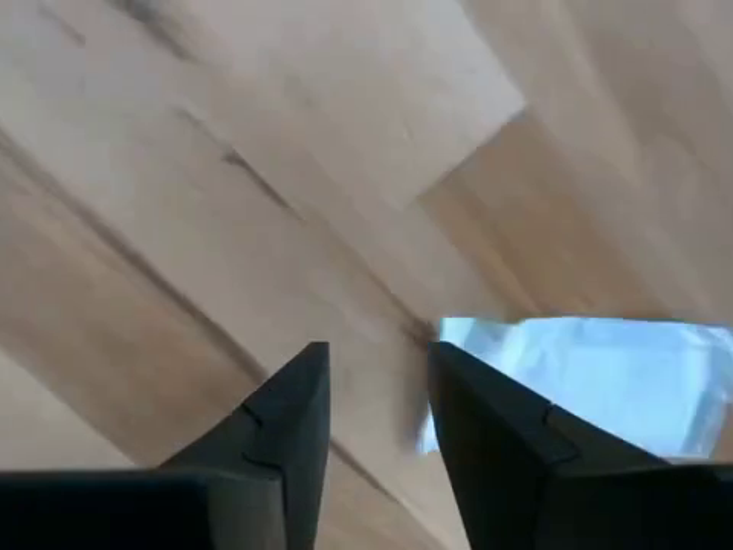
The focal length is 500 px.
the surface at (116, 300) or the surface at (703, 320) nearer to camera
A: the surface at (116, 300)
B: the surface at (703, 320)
A

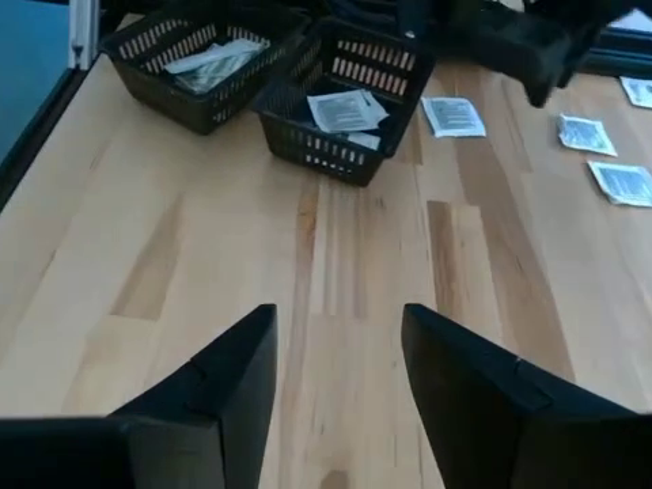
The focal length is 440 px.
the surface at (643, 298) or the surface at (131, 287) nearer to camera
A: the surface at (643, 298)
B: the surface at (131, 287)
B

